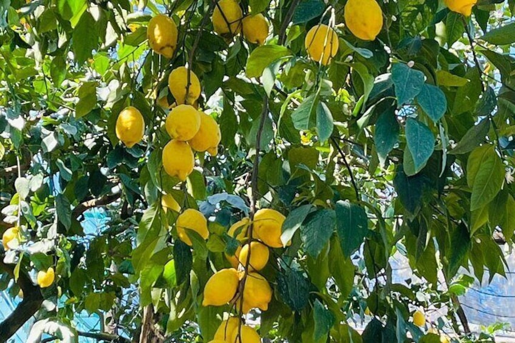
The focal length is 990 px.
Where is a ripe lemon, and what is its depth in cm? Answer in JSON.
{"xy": [162, 35], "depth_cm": 204.0}
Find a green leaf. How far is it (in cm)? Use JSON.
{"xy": [484, 175], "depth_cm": 176.9}
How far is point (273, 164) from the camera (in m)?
2.306
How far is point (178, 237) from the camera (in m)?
1.833
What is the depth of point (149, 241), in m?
1.956
